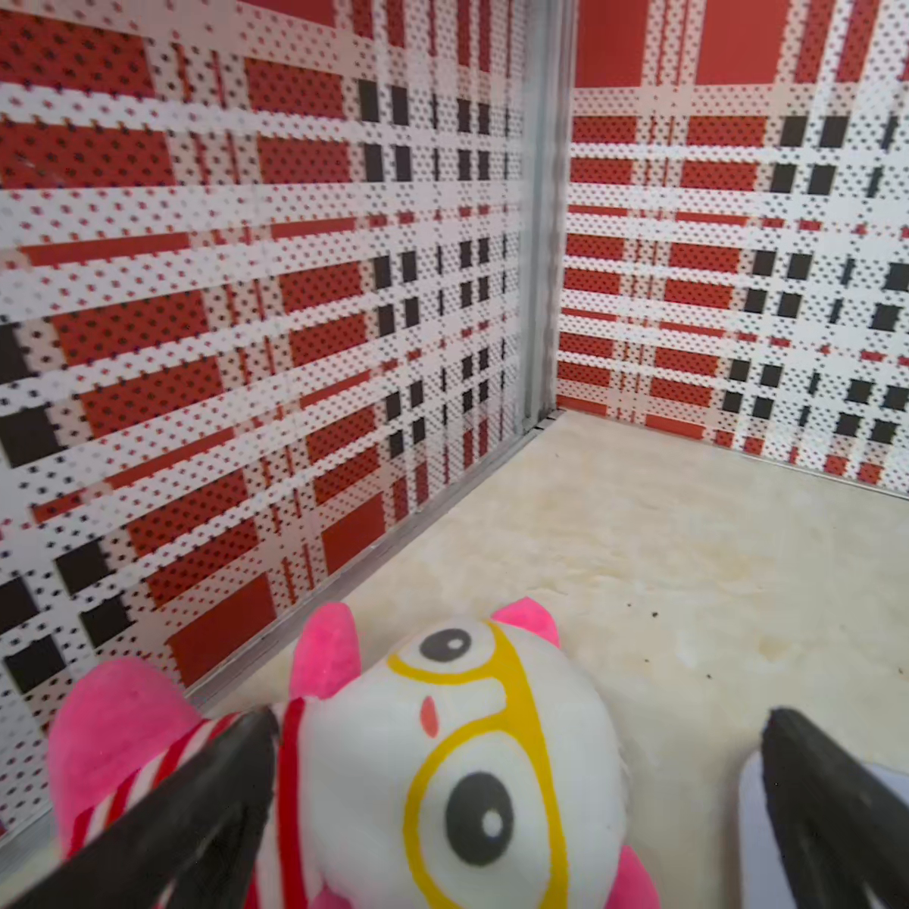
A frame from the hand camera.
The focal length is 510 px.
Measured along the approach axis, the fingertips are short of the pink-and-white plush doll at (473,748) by 4cm.
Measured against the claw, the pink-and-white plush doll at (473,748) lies left.
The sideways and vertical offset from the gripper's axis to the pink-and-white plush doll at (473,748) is 1cm to the left and 6cm down.
